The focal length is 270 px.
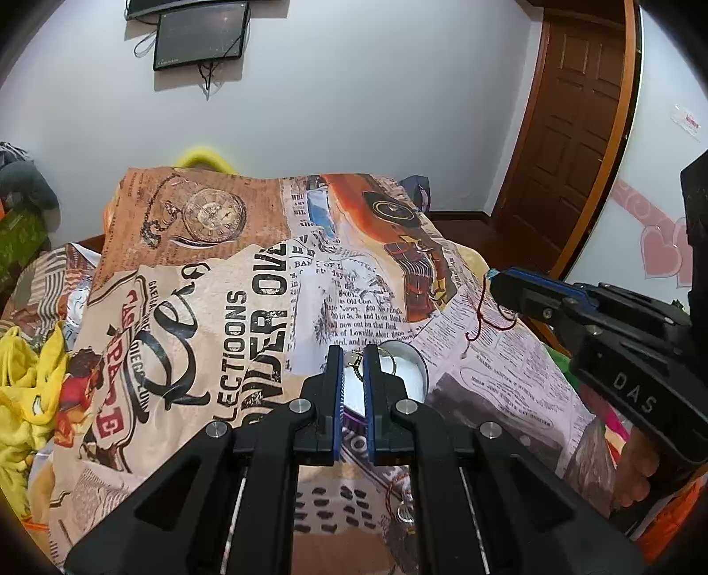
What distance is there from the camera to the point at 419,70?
3.668ft

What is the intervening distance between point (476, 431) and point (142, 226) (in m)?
0.561

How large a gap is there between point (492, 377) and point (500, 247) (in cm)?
189.8

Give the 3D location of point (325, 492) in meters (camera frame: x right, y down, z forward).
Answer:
(-0.023, 0.157, 0.162)

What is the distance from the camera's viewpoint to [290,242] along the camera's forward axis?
37.3cm

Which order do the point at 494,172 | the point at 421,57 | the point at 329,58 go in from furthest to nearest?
1. the point at 494,172
2. the point at 421,57
3. the point at 329,58

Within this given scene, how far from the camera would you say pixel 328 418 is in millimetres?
77

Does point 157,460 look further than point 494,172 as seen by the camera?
No

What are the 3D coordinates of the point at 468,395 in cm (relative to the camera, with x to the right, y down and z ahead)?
(12.1, 11.7, 25.5)

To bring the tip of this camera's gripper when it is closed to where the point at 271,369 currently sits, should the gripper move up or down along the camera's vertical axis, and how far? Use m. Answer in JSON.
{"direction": "down", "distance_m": 0.046}

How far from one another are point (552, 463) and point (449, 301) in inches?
10.35

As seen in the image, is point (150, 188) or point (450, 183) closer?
point (150, 188)

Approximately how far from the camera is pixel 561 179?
52.59 inches

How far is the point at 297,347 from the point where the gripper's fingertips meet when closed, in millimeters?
145

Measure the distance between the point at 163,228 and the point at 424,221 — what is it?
0.588 m

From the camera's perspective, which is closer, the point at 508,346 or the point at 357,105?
the point at 508,346

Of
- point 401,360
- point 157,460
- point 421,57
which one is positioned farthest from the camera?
point 421,57

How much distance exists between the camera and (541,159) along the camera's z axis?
1.443 metres

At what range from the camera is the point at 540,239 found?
63.46 inches

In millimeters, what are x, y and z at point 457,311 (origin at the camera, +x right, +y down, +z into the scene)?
(144, 36, 362)

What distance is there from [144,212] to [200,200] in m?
0.125

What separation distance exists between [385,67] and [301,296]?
4.511ft

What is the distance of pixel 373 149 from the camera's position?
4.522ft

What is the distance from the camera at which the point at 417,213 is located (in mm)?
691

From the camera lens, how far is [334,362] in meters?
0.109

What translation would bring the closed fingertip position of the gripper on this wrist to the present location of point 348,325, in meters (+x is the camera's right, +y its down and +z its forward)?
(-0.007, 0.011, 0.176)

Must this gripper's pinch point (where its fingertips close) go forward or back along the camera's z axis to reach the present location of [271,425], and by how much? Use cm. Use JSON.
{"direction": "back", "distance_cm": 6.0}
